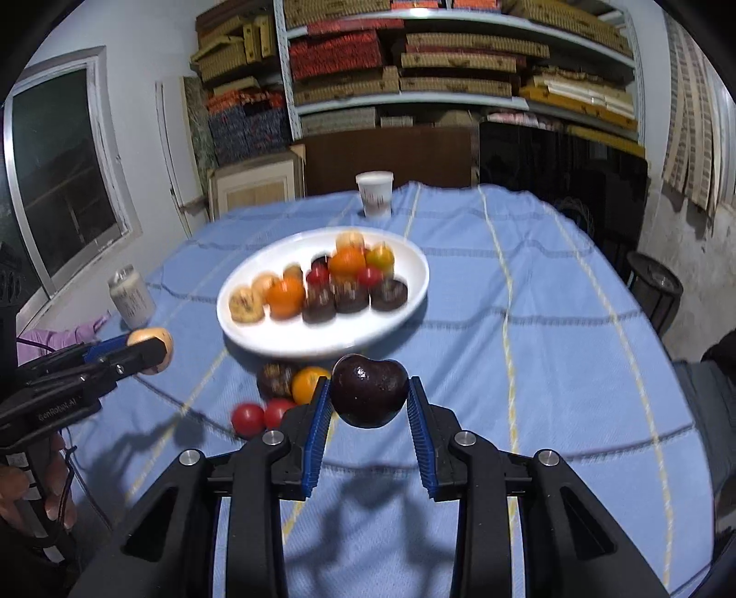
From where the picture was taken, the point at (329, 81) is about 40 in away.
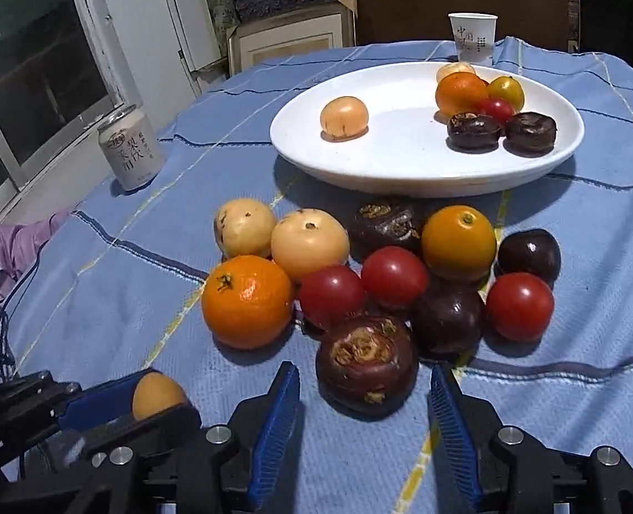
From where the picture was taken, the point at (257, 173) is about 12 in away.
